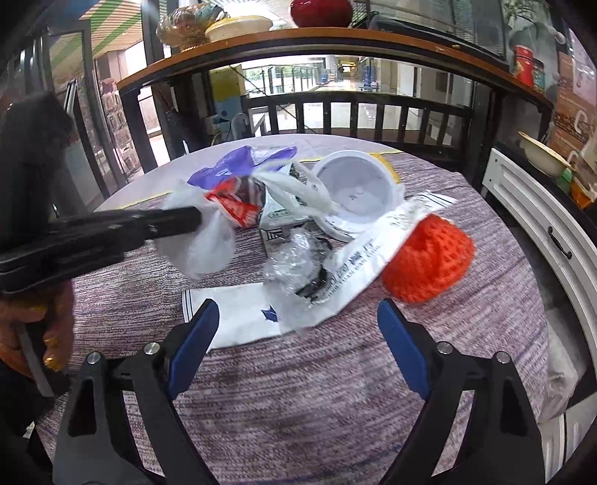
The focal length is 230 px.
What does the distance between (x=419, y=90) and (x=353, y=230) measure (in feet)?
4.190

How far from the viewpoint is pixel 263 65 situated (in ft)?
3.258

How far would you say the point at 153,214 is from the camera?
12.3 cm

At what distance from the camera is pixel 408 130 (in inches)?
43.67

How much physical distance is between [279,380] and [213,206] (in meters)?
0.130

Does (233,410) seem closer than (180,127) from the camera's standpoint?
Yes

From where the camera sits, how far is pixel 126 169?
6.771ft

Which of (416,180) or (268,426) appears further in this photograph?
(416,180)

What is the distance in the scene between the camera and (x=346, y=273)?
16.9 cm

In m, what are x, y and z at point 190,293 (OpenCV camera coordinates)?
(-0.088, 0.042, 0.166)

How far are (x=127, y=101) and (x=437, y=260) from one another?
2.671 ft

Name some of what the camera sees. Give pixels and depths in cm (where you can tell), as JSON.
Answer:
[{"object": "long white packet", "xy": [355, 269], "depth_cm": 16.6}, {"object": "crumpled clear wrapper", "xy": [295, 261]}, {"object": "white bowl", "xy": [355, 190], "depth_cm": 25.3}, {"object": "bag", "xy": [202, 246], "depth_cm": 15.6}, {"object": "flat white sheet", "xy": [239, 317], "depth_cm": 17.5}]

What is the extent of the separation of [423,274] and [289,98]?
112.4 centimetres

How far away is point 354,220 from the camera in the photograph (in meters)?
0.250

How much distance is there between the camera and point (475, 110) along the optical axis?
0.835 m

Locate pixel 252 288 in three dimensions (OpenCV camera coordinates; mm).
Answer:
(-41, 41, 194)

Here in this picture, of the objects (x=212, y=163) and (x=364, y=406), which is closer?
(x=364, y=406)

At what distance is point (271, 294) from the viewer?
0.187 meters
